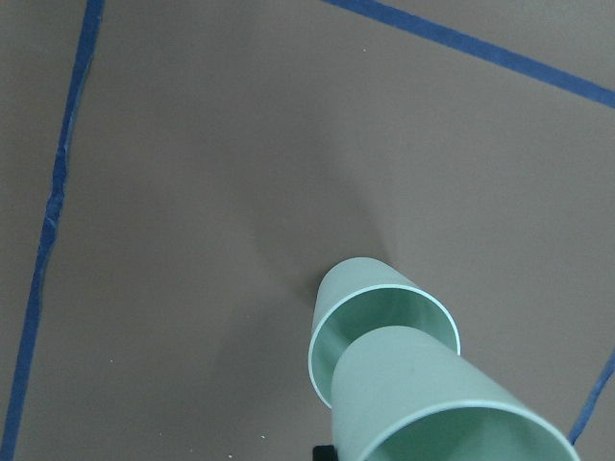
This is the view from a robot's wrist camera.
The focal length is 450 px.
1. How far is the point at (x=203, y=315) from me, looking through this camera (millimeters)?
294 millimetres
2. How far into the scene is the point at (x=548, y=237), counting from the camera (millimeters)?
291 millimetres
3. Estimate the real-world distance between the point at (x=548, y=237) and the point at (x=406, y=246). Measure in millimeters.
93 millimetres
